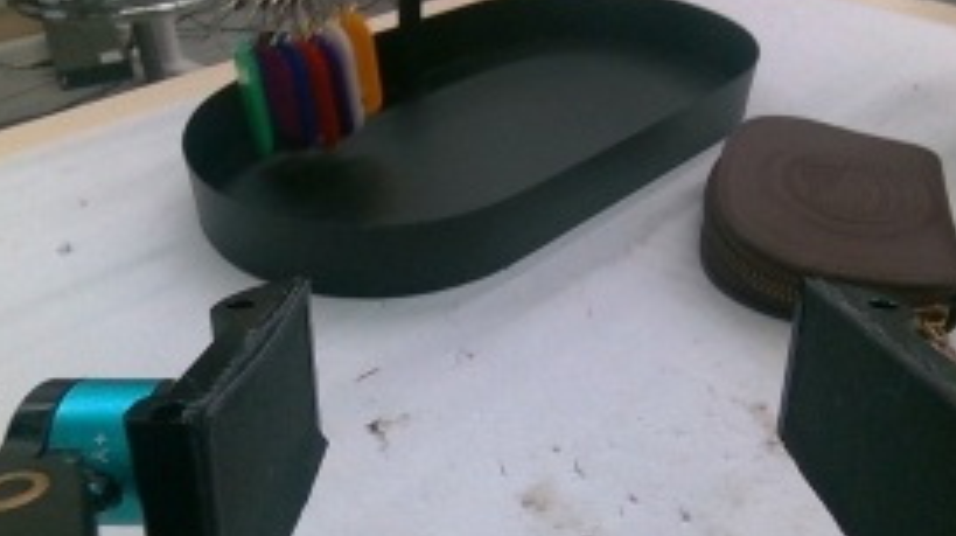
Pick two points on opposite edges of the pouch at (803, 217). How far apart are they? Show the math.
Real span ≈ 8.3 cm
Edges: (705, 210), (953, 230)
Apparent span = √((953 − 705)² + (230 − 210)²) = 249 px
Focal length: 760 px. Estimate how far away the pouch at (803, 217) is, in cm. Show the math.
Depth = focal length × real span ÷ apparent span = 760 × 8.3 ÷ 249 = 25.3 cm
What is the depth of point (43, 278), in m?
0.27
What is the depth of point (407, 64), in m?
0.39
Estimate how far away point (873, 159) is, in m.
0.29
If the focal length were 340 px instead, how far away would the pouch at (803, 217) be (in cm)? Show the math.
Depth = focal length × real span ÷ apparent span = 340 × 8.3 ÷ 249 = 11.3 cm
